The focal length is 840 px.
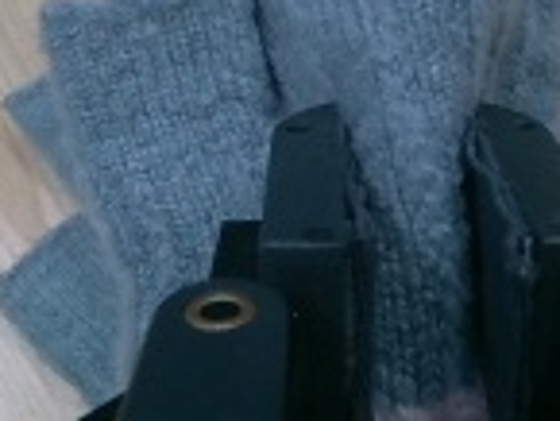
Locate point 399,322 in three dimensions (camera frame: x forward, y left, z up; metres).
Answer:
(0.090, -0.013, -0.012)

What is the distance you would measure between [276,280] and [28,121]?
0.155 m

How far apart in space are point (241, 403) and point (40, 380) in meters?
0.152

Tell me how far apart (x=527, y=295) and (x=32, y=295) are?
15.0 cm

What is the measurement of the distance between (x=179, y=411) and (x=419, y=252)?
0.123 feet

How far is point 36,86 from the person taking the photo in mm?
214

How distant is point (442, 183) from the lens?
8.9 centimetres

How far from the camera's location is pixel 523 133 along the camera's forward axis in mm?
89

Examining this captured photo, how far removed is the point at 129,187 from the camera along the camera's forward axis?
123 mm

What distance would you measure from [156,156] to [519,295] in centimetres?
6.2

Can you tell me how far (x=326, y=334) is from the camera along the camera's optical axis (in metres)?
0.076

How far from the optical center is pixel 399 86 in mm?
91

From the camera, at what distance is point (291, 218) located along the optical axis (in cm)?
7.7

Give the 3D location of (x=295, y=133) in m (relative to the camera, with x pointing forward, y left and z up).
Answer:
(0.092, -0.002, 0.009)

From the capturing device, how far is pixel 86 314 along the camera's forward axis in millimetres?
195

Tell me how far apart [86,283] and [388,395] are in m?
0.119

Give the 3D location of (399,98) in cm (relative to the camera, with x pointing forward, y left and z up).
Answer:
(9.1, -1.3, 1.2)

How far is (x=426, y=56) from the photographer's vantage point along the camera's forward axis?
91 mm
